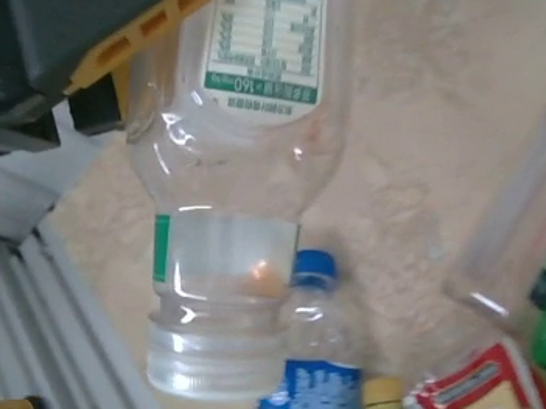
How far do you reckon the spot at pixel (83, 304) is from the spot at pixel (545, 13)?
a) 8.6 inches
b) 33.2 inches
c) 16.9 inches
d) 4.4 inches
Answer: c) 16.9 inches
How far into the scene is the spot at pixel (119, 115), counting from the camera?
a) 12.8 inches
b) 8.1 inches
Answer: b) 8.1 inches
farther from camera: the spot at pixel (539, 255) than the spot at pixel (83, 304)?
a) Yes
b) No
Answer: b) No
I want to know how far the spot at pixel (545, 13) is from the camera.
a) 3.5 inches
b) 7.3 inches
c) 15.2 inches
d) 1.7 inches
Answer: c) 15.2 inches
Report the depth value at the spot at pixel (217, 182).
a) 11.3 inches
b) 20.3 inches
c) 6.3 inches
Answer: c) 6.3 inches
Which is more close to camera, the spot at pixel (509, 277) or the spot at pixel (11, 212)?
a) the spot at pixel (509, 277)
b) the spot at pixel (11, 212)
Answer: a) the spot at pixel (509, 277)
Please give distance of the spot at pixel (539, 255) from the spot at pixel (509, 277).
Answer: 0.7 inches.
